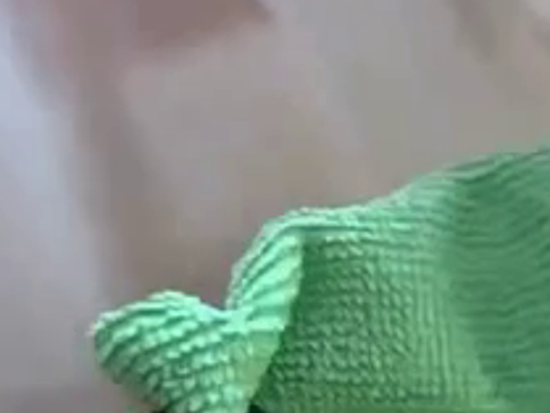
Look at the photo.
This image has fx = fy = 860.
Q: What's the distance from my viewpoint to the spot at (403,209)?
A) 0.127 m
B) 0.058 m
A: A
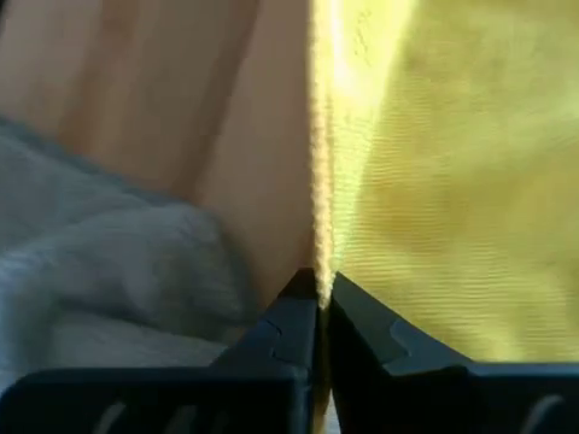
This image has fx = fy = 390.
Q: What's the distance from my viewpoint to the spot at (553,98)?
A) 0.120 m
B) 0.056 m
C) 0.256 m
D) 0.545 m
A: A
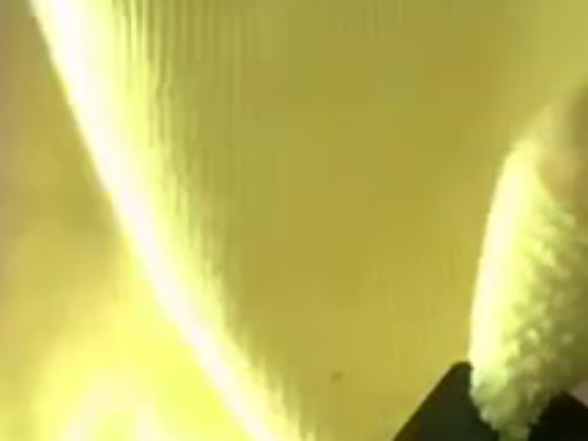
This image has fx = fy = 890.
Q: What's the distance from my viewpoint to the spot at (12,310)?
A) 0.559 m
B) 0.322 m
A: B
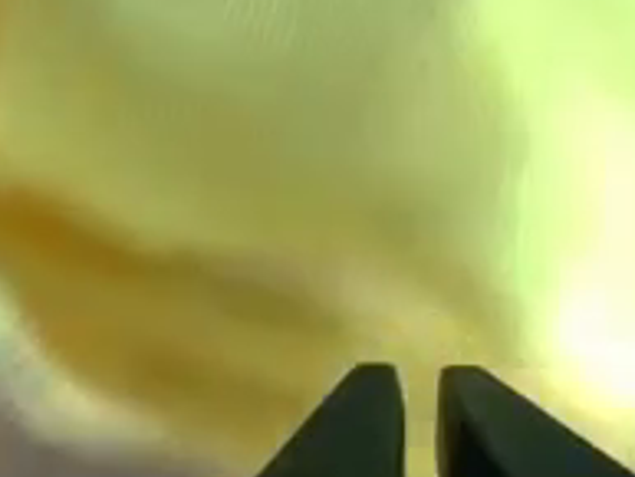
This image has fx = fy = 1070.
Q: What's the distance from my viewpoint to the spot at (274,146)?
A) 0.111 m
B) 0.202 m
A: B
